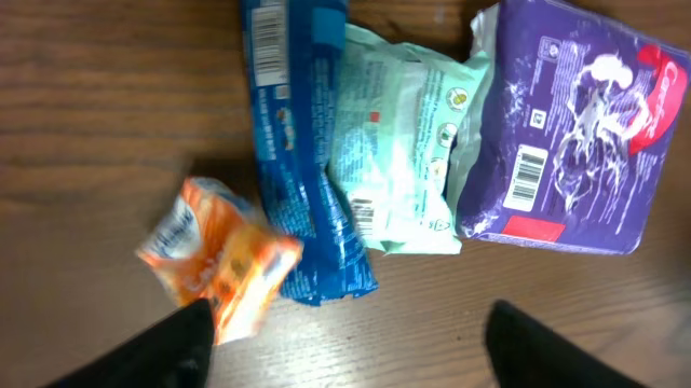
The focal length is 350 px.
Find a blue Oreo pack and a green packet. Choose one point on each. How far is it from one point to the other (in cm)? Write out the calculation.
Blue Oreo pack: pixel (294, 28), depth ≈ 16.1 cm
Green packet: pixel (406, 87), depth ≈ 17.7 cm
Difference across the image ≈ 5.9 cm
Depth difference = 17.7 - 16.1 = 1.6 cm
Straight-line distance = √(difference across the image² + depth difference²) = √(5.9² + 1.6²) = 6.1 cm
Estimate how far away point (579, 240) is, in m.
0.196
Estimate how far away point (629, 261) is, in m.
0.286
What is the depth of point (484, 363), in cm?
26.9
